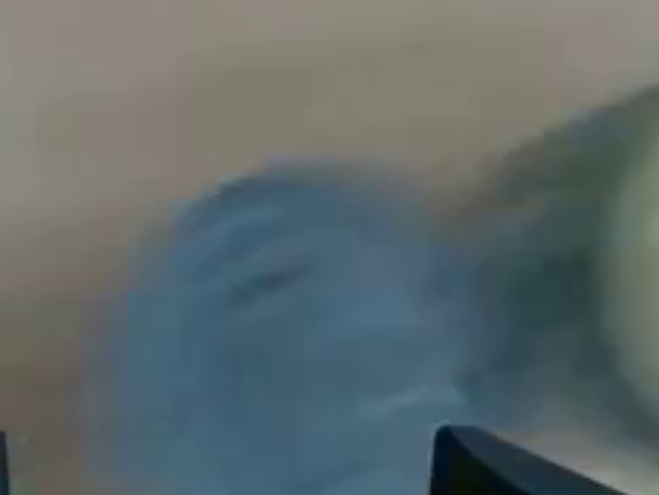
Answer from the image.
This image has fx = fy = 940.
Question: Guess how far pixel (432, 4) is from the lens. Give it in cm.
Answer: Pixel (432, 4) has a depth from the camera of 25 cm.

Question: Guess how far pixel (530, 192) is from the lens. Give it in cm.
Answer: Pixel (530, 192) has a depth from the camera of 22 cm.

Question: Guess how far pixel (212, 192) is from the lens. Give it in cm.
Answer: Pixel (212, 192) has a depth from the camera of 22 cm.

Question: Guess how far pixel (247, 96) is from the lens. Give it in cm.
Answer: Pixel (247, 96) has a depth from the camera of 23 cm.

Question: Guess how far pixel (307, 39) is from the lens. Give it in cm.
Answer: Pixel (307, 39) has a depth from the camera of 23 cm.

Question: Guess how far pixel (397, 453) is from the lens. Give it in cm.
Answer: Pixel (397, 453) has a depth from the camera of 20 cm.

